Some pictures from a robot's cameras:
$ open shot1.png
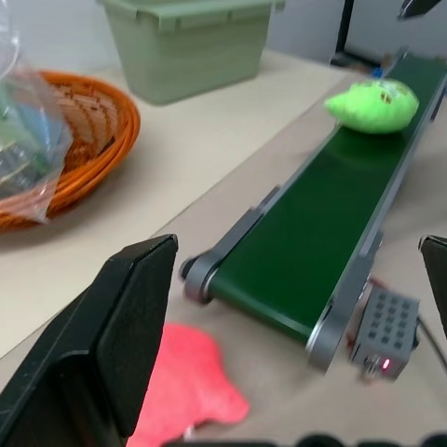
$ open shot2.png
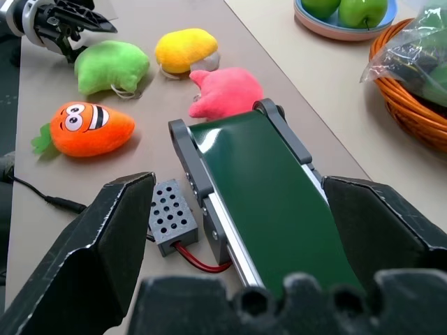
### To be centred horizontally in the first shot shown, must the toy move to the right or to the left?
Left

